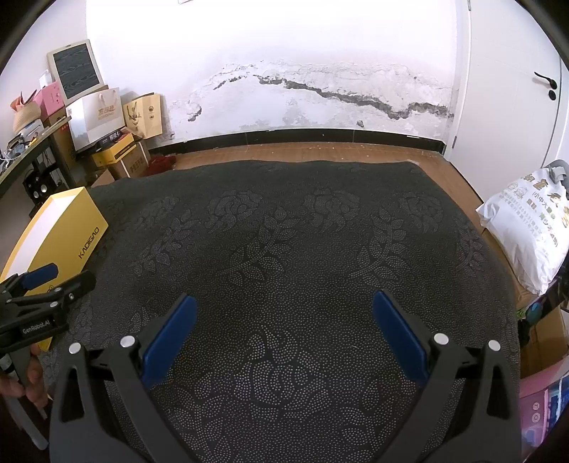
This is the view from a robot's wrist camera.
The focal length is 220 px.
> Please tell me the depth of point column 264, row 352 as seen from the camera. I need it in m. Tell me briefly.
0.193 meters, roughly.
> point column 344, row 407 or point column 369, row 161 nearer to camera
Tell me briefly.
Going with point column 344, row 407.
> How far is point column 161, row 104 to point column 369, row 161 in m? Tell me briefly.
1.570 meters or so.
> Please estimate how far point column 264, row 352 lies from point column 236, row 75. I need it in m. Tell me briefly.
Best guess: 1.534 meters.
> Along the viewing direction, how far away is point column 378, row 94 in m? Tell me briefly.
Estimated at 1.176 meters.
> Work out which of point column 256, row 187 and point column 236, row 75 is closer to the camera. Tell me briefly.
Point column 256, row 187 is closer.
